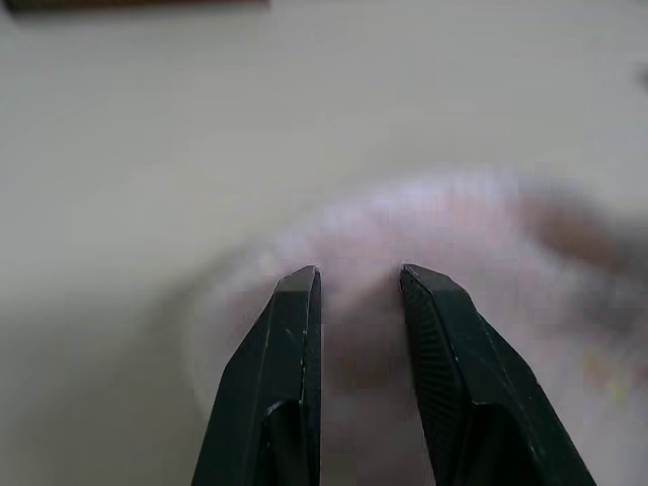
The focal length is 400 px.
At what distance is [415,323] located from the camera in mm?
82

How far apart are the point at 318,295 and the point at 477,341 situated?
0.034m

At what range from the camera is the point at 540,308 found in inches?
4.00

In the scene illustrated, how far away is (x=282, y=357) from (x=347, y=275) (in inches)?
1.75

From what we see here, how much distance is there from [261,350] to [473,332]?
36mm

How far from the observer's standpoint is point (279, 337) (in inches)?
2.67

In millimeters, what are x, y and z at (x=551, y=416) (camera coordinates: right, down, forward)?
(34, 26, 59)

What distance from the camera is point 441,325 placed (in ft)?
0.226

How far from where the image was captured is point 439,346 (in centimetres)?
6.8

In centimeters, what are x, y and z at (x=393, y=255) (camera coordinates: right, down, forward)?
(1.9, 0.3, 11.0)

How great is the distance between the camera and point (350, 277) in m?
0.105

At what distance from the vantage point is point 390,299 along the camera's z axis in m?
0.099

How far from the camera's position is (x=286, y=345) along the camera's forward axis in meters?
0.066

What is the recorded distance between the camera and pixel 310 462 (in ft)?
0.208

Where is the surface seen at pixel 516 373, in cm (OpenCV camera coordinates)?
(3.0, 2.0, 6.3)

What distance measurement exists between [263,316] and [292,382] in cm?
1.6
